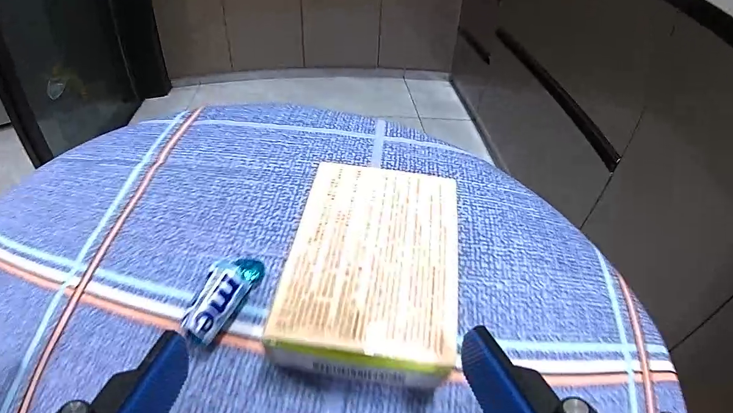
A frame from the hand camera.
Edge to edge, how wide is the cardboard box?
I'd estimate 7.2 centimetres.
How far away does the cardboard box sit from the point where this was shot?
That's 14.8 centimetres.
